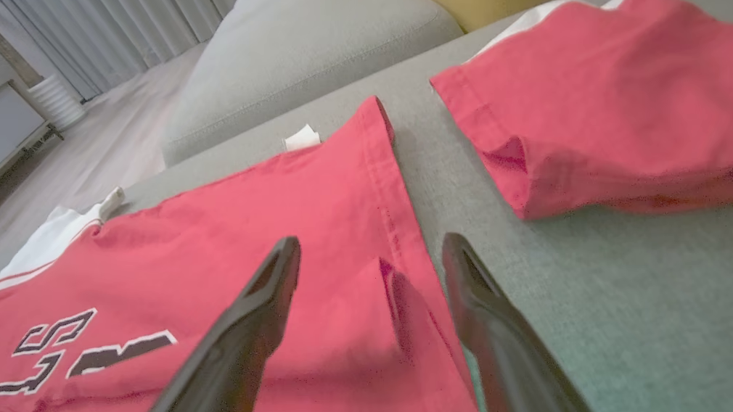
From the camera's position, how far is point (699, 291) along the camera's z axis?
12.4cm

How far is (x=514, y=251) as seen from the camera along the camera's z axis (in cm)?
15.8

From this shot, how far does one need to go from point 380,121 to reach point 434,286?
0.388 ft

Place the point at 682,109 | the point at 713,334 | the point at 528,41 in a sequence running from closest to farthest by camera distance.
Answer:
the point at 713,334 < the point at 682,109 < the point at 528,41

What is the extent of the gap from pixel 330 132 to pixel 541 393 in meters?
0.259

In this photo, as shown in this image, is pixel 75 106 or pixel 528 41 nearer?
pixel 528 41

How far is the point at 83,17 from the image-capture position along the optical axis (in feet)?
10.137

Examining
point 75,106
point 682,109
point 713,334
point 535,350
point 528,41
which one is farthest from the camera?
point 75,106

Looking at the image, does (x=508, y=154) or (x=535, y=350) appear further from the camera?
(x=508, y=154)

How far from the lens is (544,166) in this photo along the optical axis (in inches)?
5.36

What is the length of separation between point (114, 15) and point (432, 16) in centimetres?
370.7

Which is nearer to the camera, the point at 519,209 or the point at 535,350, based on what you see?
the point at 535,350

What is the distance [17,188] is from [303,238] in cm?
286.4

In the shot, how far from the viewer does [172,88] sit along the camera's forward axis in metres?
2.435

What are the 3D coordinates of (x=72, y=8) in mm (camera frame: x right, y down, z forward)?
(-2533, -1710, 3034)

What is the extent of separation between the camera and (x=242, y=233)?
22.1cm

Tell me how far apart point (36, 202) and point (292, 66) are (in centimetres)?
196.7

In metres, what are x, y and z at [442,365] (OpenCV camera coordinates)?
(0.028, 0.058, 0.128)

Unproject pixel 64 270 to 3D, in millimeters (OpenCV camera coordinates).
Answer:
(-228, 48, 263)

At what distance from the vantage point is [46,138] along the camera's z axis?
8.903ft

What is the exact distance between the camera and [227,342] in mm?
71

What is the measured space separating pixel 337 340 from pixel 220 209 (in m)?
0.149

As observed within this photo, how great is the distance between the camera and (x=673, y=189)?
5.20 inches
